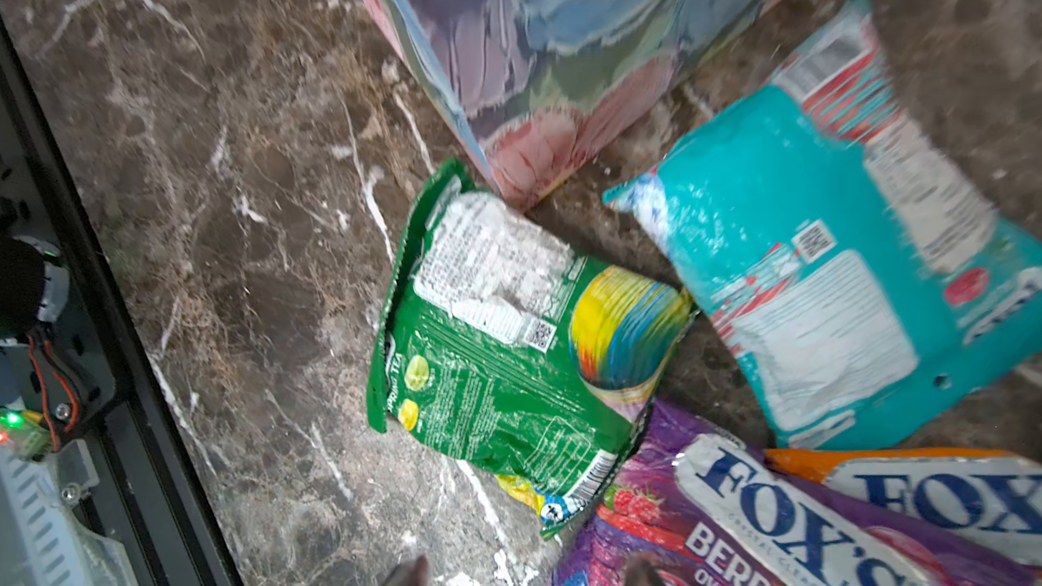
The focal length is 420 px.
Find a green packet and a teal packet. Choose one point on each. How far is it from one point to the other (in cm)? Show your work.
Green packet: pixel (528, 337), depth ≈ 18.8 cm
Teal packet: pixel (878, 296), depth ≈ 16.9 cm
Offset across the image ≈ 14.2 cm
Depth offset = 18.8 - 16.9 = 1.9 cm
Distance = sqrt(offset across the image^2 + depth offset^2) = sqrt(14.2^2 + 1.9^2) = 14.3 cm
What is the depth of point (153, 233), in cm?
28.6
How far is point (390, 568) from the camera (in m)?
0.231
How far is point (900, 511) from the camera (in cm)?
16.8
